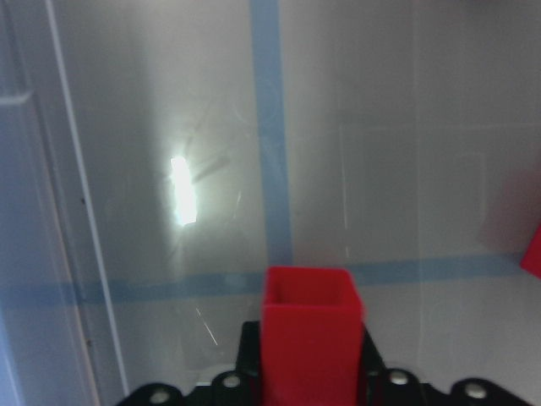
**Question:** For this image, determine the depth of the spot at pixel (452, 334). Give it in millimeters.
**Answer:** 189mm

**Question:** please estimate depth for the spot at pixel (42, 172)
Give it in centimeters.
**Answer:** 16.8cm

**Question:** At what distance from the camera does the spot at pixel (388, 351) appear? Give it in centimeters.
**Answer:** 19.2cm

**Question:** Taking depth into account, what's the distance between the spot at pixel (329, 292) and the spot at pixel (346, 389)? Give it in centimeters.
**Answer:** 3.8cm

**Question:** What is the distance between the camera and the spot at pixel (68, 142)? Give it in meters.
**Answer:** 0.166m

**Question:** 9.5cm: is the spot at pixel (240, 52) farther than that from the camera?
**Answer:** yes

